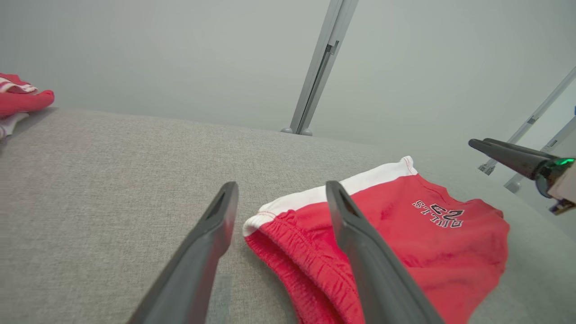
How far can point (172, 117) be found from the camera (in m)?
0.588

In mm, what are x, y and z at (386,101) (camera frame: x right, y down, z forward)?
(324, -231, 723)

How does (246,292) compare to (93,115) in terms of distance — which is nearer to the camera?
(246,292)

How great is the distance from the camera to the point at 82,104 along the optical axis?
509 mm

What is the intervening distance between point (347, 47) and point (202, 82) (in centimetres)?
39.0

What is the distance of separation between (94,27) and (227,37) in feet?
0.884

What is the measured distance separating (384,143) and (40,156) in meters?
0.878

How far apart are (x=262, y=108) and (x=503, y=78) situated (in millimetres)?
867

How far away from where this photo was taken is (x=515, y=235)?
0.312 m

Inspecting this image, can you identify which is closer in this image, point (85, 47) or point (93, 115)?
point (93, 115)

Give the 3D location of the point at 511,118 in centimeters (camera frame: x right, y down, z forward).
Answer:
(94.5, -22.8, 88.9)

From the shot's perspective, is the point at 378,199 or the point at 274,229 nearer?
the point at 274,229

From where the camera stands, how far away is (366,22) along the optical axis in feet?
1.824

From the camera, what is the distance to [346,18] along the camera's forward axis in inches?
21.33

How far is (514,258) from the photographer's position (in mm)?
264

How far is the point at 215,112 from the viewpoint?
0.607 meters

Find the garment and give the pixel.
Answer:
(405,243)

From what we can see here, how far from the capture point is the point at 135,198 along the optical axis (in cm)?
18.3
